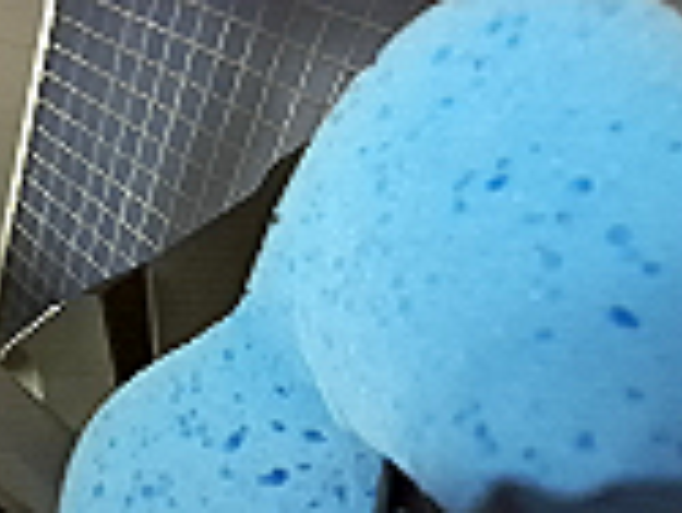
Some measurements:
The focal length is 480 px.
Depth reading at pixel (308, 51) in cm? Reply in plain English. I'd say 60.0 cm.
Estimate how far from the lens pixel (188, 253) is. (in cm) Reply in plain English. Its depth is about 41.8 cm.
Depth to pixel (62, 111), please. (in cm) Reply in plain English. It's 88.3 cm away.
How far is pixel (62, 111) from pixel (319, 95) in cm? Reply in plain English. roughly 56.0 cm
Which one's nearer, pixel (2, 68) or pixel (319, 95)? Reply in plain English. Pixel (319, 95).
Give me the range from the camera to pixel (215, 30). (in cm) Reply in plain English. 67.5 cm or so.
